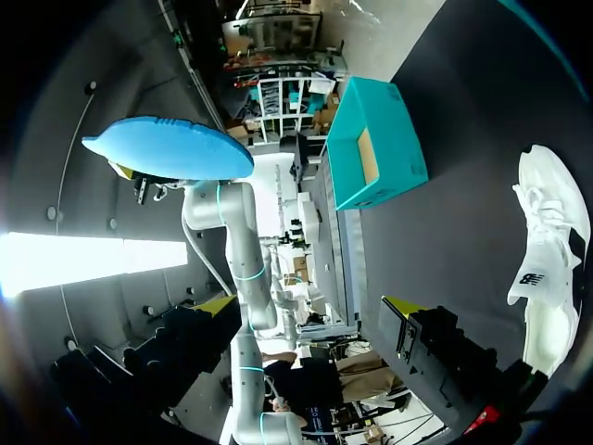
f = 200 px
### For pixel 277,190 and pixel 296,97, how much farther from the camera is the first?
about 0.98 meters

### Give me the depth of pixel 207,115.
about 3.30 meters

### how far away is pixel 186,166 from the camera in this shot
about 0.13 meters

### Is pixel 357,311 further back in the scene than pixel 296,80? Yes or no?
no

